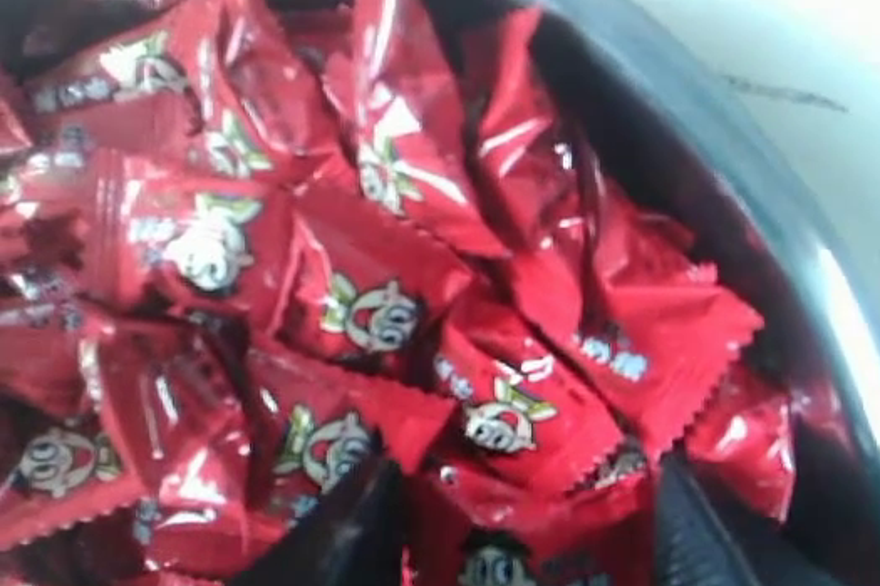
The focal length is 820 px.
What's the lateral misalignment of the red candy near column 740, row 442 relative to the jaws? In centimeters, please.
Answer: That's 3.1 centimeters to the right.
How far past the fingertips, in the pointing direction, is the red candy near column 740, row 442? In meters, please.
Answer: Approximately 0.005 meters.
